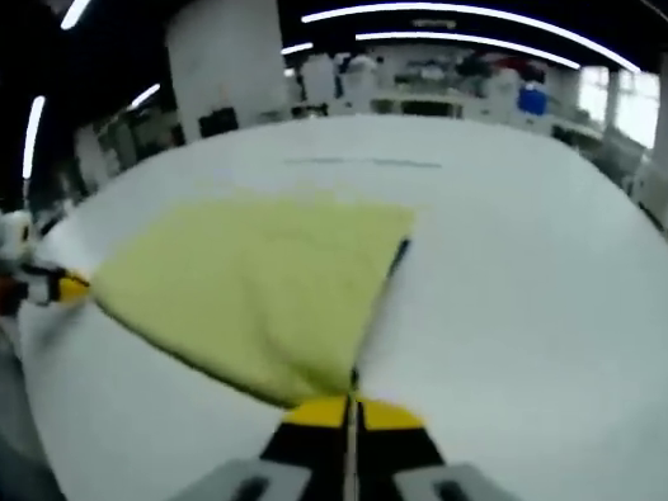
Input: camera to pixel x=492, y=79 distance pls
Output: Looks like 1664 millimeters.
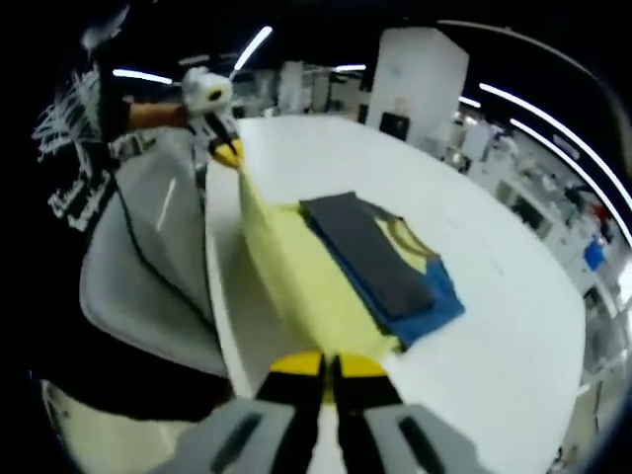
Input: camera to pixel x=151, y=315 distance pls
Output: Looks like 140 millimeters.
